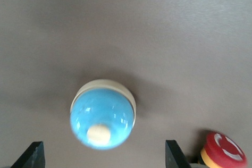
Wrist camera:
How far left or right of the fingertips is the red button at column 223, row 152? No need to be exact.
Right 11 centimetres
